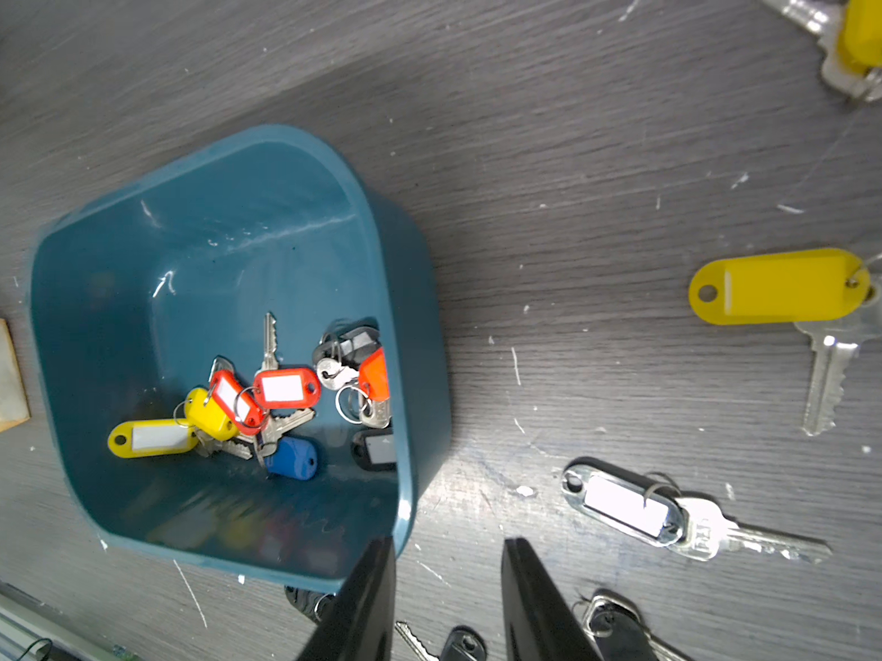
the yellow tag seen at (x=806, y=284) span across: 0.9 inches
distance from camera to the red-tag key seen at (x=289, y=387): 8.7 inches
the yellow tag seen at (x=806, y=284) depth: 4.9 inches
